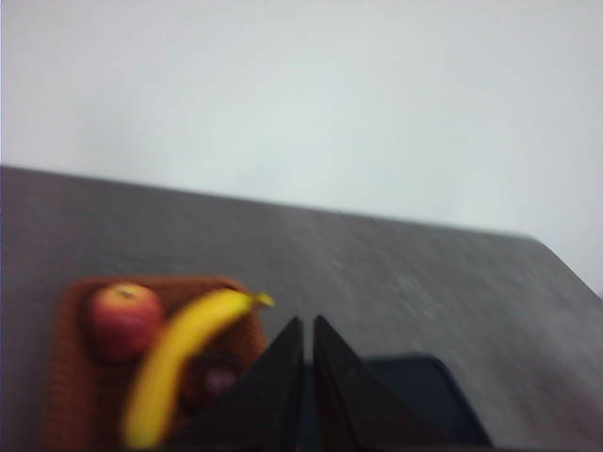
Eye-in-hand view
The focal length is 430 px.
What's the fingertip-to-target distance if the target is the yellow banana @ [212, 313]? Reply in plain English.
The yellow banana @ [212, 313] is located 36.7 centimeters from the end effector's fingertips.
Please estimate how far the woven wicker basket @ [87, 390] lies ahead of the gripper tips along its pointing axis. Reply in plain English.
Along the gripper's pointing direction, the woven wicker basket @ [87, 390] lies ahead of the fingertips by 21.8 centimeters.
left or right to line up w/ the red apple @ [126, 311]? Reply in plain English.
With respect to the fingers, the red apple @ [126, 311] is located on the left.
